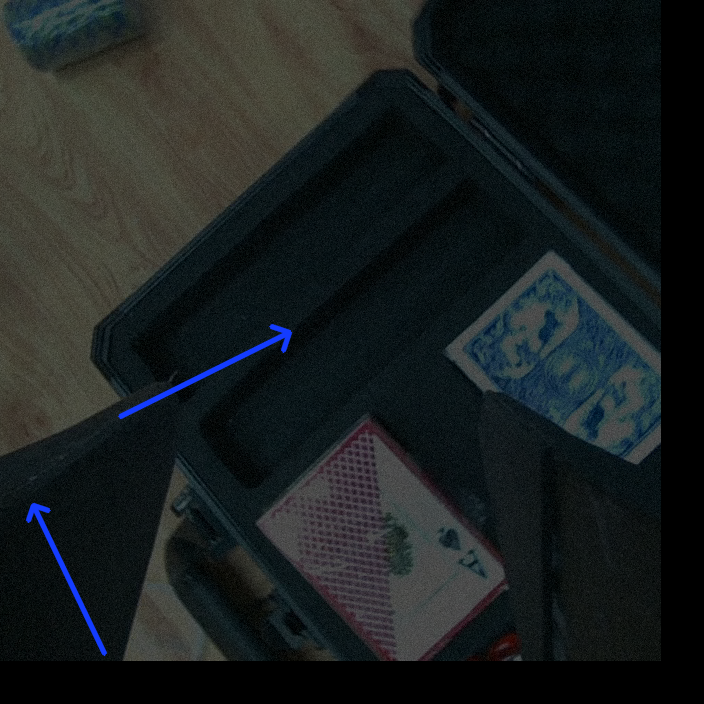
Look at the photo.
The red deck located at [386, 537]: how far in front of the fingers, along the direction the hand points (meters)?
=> 0.009 m.
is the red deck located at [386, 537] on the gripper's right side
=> Yes.
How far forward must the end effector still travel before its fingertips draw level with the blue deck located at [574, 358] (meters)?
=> 0.070 m.
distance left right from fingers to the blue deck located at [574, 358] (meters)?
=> Right: 0.102 m.
